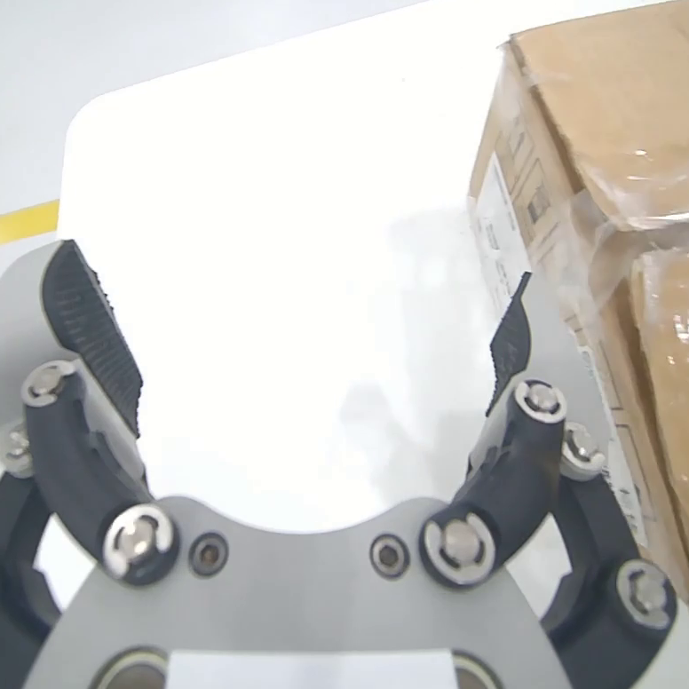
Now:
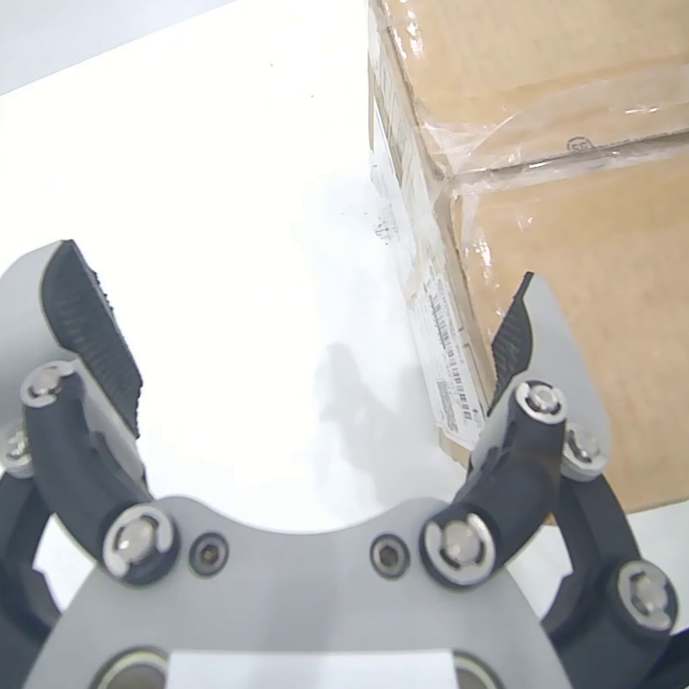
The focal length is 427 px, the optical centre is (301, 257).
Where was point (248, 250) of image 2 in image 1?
[360, 258]
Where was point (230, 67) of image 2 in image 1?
[360, 80]
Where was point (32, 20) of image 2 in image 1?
[148, 15]
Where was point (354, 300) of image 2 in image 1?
[463, 322]
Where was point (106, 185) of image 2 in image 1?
[229, 177]
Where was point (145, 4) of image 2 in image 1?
[254, 10]
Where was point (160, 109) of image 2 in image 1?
[288, 112]
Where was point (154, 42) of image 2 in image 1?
[288, 48]
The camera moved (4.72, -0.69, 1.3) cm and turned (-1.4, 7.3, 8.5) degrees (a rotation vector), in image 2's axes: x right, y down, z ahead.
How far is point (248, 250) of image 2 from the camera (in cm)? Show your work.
Match in image 1: (360, 258)
Lens distortion: small
Corrected for the turn = (360, 258) rotated by (1.4, -7.3, -8.5) degrees = (304, 243)
Parallax in x = 304 - 248 = 56 px
Pixels from centre = 304 - 301 = 3 px
Depth = (focal length · move right - pixels from centre · move ahead) / parallax = (427 · 4.72 - 3 · 1.3) / 56 = (2015.44 - 3.9) / 56 = 2011.54 / 56 = 35.9 cm
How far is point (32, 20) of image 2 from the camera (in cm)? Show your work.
Match in image 1: (148, 15)
Lens distortion: too large to triangulate
Estimated depth ≈ 136.2 cm
